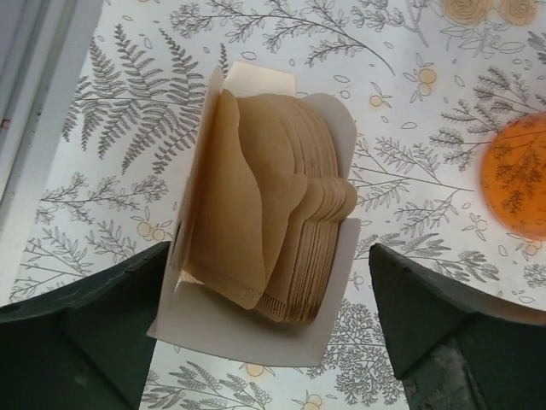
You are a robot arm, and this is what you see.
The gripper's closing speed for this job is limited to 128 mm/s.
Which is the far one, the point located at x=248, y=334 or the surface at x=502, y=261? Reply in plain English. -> My answer is the surface at x=502, y=261.
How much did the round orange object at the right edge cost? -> Can't tell from the photo.
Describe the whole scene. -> An open pale box packed with brown paper filters sits on a white surface printed with ferns and leafy sprigs. A round, translucent orange object is partly visible at the right edge, and pale strips run along the left edge. Two dark gripper fingers reach in from the lower left and right, on either side of the box.
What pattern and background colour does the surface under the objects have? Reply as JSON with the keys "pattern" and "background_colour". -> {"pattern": "ferns, leafy sprigs and small orange fruits or flowers", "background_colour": "white"}
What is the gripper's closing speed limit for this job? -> 128 mm/s
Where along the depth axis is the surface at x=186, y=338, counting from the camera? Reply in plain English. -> Close to 4.1 in.
